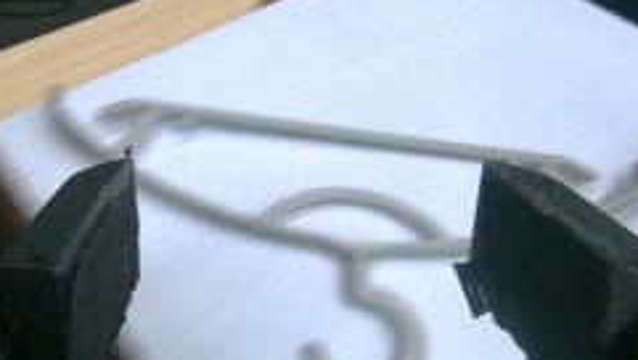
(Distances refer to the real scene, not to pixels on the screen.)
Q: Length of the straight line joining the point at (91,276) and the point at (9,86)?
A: around 42.8 cm
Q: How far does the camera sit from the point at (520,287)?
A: around 9.3 cm
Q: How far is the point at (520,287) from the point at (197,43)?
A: around 42.2 cm
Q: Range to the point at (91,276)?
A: around 7.3 cm
